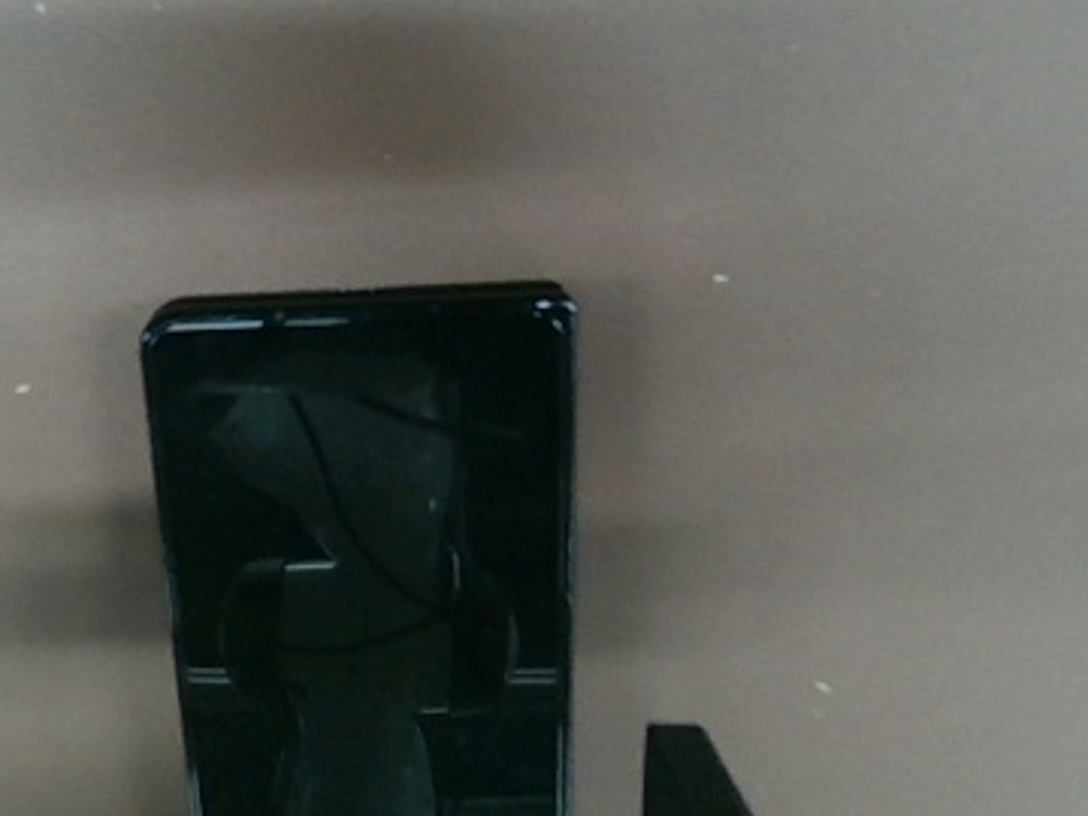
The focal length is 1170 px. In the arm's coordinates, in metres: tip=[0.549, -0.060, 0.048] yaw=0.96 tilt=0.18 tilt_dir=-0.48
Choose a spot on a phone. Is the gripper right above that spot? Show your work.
Phone: pixel (367, 657)
Going straight down, the gripper lands at: (318, 601)
Offset right in the picture: about 0.009 m
Offset up in the picture: about -0.011 m
Picture right, in the arm's axes = (cos(yaw), sin(yaw)) = (cos(0.96), sin(0.96)) = (0.574, 0.819)
Picture up, in the arm's axes = (-sin(yaw), cos(yaw)) = (-0.819, 0.574)
Move = offset right * picture right + offset up * picture up = 0.009 * (0.574, 0.819) + (-0.011) * (-0.819, 0.574) = (0.014, 0.001) m
Goal = tip + move = (0.549, -0.060) + (0.014, 0.001) = (0.563, -0.059) m
Distance to move = sqrt(0.014^2 + 0.001^2) = 0.014 m
Lined up (within 0.02 m)? 0.014 < 0.02, so yes
